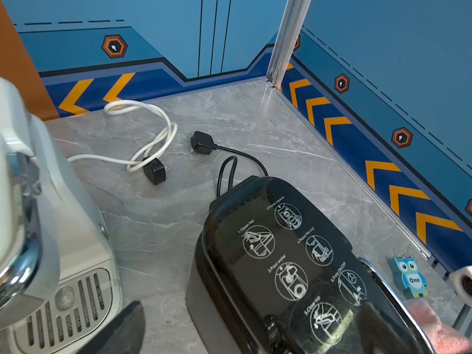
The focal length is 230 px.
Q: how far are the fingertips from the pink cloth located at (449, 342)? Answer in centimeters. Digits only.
21.9

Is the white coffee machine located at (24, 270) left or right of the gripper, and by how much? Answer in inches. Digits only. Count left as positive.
5.2

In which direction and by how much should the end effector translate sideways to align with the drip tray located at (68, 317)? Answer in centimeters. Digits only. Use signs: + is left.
23.0

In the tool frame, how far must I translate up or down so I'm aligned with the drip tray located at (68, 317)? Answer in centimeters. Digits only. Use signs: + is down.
18.5

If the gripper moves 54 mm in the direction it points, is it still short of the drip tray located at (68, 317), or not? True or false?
true

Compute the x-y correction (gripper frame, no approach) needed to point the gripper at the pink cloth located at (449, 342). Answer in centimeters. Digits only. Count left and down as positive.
[-17.3, 12.1]

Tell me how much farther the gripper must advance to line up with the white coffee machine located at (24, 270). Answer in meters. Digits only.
0.036

